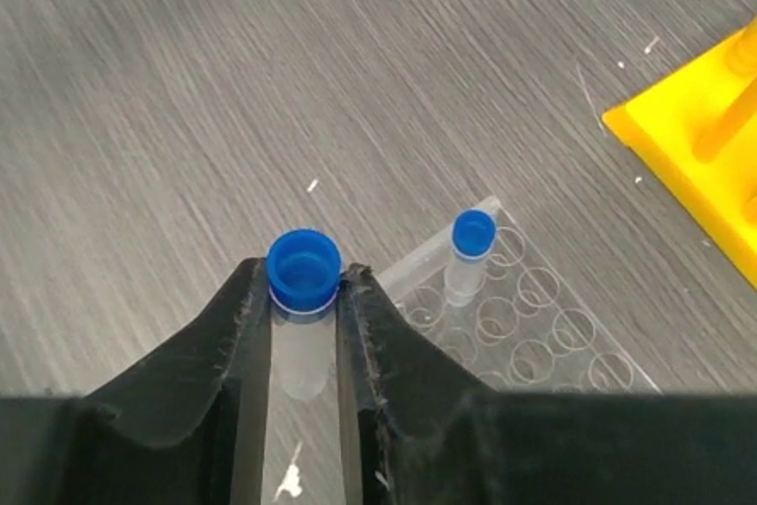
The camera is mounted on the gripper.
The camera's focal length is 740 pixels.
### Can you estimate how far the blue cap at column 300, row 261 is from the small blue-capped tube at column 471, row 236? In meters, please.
0.102 meters

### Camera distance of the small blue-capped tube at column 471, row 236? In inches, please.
8.7 inches

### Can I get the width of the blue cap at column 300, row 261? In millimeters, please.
13 millimeters

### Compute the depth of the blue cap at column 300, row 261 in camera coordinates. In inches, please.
5.1 inches

